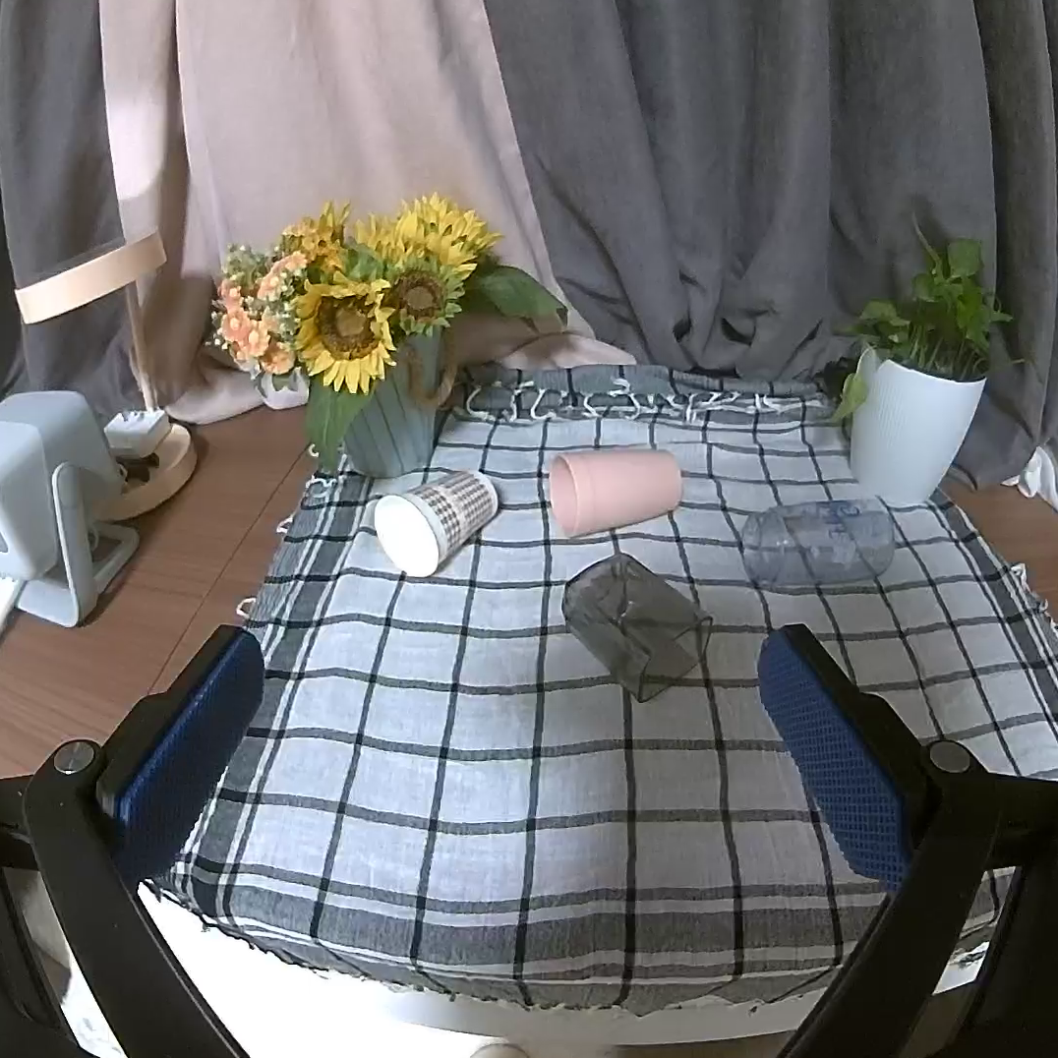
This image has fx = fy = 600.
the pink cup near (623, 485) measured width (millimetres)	68
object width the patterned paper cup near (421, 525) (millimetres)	62
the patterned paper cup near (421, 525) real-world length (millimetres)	109
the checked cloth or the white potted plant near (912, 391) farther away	white potted plant
